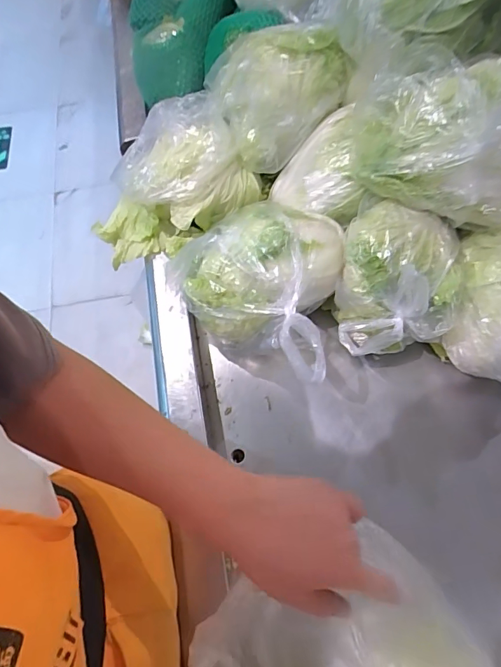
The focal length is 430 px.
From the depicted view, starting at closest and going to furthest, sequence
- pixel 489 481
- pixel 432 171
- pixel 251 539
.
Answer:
pixel 251 539, pixel 432 171, pixel 489 481

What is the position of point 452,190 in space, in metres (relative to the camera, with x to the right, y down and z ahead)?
(0.220, -0.156, 0.469)

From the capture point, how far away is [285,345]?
49.4cm

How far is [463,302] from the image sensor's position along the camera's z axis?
0.49m

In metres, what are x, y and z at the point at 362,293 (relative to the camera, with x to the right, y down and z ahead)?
(0.131, -0.047, 0.504)

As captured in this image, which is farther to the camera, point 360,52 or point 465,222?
point 360,52

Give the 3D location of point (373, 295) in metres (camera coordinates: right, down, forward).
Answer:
(0.143, -0.044, 0.500)

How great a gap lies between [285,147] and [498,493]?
53.1cm

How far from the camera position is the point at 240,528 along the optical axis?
30.6 cm

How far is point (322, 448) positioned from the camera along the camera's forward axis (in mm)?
560

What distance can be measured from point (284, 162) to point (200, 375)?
33.9 centimetres

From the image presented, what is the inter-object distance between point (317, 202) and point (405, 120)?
170 mm

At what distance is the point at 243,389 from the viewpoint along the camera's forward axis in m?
0.62

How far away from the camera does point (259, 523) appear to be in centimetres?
30.7

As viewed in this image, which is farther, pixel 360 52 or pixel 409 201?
pixel 360 52

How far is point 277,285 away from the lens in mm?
536

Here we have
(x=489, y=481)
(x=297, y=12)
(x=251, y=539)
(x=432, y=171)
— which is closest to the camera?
(x=251, y=539)

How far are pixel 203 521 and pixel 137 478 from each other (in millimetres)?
58

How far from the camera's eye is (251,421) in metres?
0.60

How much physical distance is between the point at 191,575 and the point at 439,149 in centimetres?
54.1

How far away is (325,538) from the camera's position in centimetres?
30.8

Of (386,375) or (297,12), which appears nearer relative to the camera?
(386,375)

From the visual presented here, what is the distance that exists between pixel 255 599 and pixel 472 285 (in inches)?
15.97
